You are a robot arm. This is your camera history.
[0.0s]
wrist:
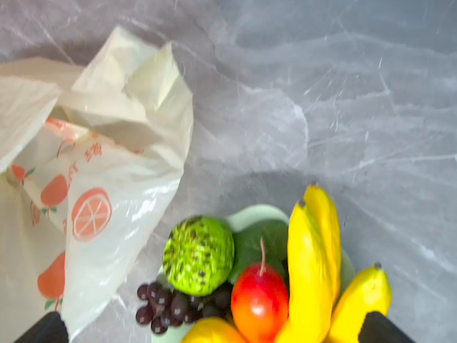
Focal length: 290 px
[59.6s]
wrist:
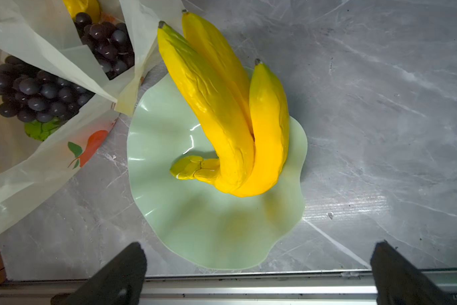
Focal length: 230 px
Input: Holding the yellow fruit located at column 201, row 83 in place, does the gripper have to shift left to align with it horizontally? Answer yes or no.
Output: yes
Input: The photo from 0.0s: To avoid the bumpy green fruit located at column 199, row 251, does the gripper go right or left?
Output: right
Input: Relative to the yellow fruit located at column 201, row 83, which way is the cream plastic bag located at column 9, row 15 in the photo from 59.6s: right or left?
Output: left
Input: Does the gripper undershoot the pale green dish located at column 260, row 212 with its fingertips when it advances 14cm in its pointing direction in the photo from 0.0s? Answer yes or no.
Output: yes
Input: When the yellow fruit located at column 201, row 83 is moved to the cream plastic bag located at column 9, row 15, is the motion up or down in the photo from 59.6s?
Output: up
